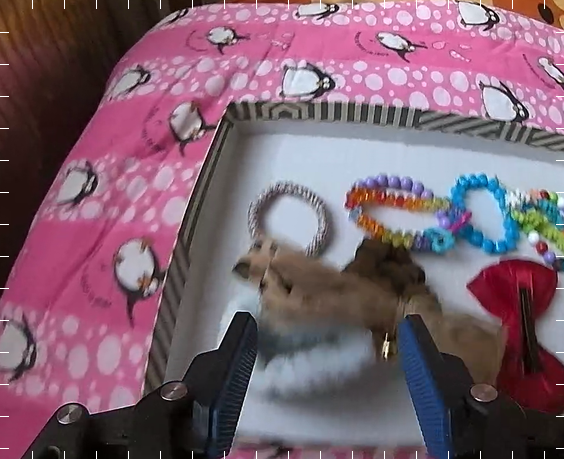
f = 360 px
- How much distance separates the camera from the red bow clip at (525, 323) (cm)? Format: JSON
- {"result_cm": 17.3}
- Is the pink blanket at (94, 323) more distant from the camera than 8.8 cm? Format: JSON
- {"result": true}
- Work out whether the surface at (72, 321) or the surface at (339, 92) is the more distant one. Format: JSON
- {"result": "surface at (339, 92)"}
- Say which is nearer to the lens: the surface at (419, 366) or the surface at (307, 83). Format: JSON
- {"result": "surface at (419, 366)"}
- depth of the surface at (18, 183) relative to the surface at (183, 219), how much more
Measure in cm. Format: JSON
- {"result_cm": 16.5}
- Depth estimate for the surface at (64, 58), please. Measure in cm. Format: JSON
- {"result_cm": 41.1}
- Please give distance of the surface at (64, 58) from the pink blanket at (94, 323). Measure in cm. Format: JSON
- {"result_cm": 40.6}
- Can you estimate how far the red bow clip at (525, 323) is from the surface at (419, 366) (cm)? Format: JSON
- {"result_cm": 13.2}
